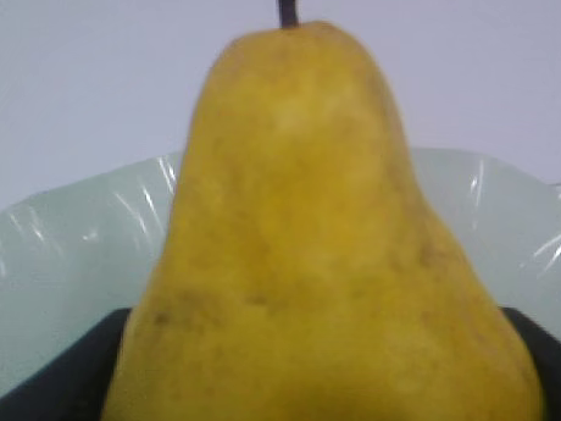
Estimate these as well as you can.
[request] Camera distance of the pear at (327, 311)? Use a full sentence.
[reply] In this image, the depth of the pear at (327, 311) is roughly 8 centimetres.
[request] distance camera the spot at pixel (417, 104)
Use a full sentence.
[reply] From the lens, the spot at pixel (417, 104) is about 32 centimetres away.
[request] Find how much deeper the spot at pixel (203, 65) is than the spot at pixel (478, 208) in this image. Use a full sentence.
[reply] The depth gap between the spot at pixel (478, 208) and the farther spot at pixel (203, 65) is 17 centimetres.
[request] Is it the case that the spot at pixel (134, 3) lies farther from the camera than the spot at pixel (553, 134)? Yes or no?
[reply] yes
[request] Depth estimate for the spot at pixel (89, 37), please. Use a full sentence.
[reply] The camera is separated from the spot at pixel (89, 37) by 38 centimetres.
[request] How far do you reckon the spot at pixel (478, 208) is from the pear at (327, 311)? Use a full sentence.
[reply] A string stretched from the spot at pixel (478, 208) to the pear at (327, 311) would measure 12 centimetres.
